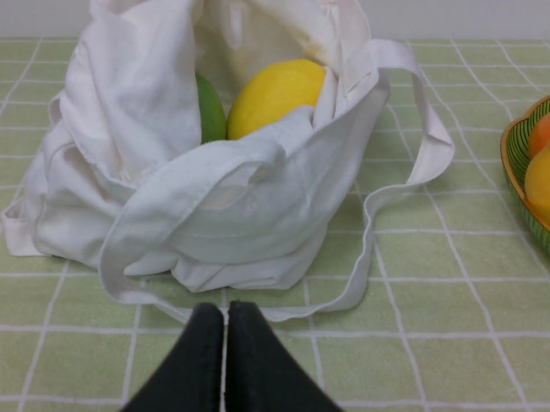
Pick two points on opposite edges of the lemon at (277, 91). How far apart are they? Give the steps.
Physical size ~ 6.6 cm
Edges: (229, 112), (325, 71)
Size in the image = sqrt((325 - 229)**2 + (112 - 71)**2) = 104 px
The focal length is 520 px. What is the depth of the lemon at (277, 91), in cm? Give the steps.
Distance from the camera = focal length * physical size / size in the image = 520 * 6.6 / 104 = 33.0 cm
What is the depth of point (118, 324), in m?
0.271
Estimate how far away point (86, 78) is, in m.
0.244
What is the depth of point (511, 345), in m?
0.270
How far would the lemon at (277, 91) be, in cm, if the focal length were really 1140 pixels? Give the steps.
Distance from the camera = focal length * physical size / size in the image = 1140 * 6.6 / 104 = 72.3 cm
